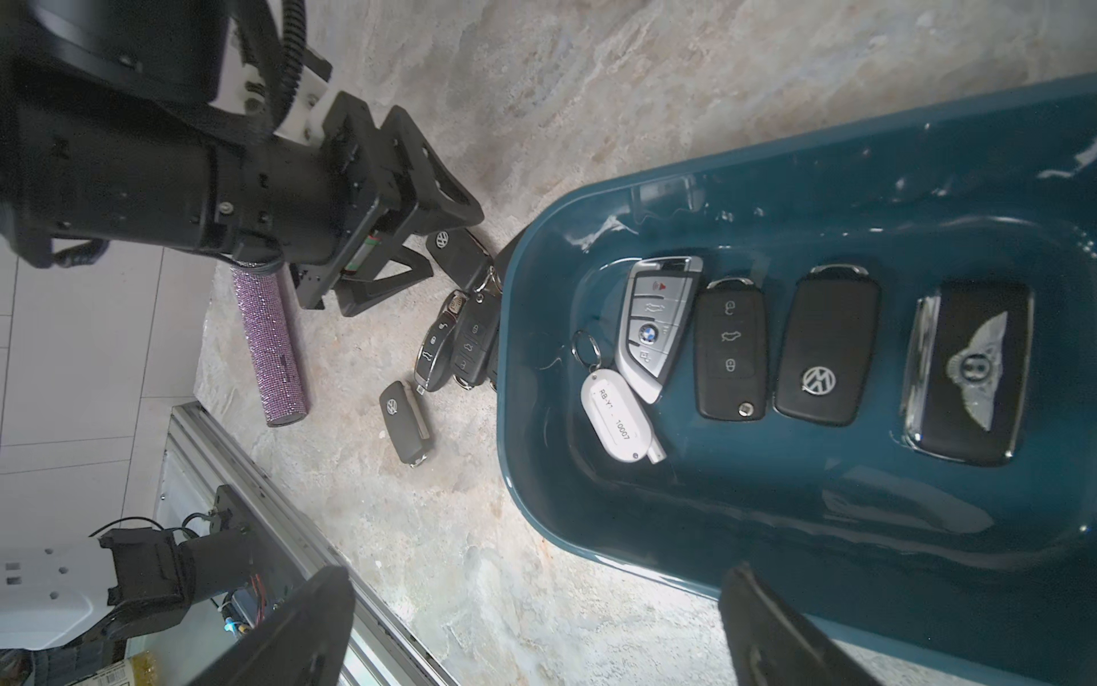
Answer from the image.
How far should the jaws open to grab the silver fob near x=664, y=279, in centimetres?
3.6
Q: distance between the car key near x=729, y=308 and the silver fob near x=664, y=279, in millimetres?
37
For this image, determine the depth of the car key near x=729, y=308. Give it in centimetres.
19.7
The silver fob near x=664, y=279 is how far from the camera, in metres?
0.217
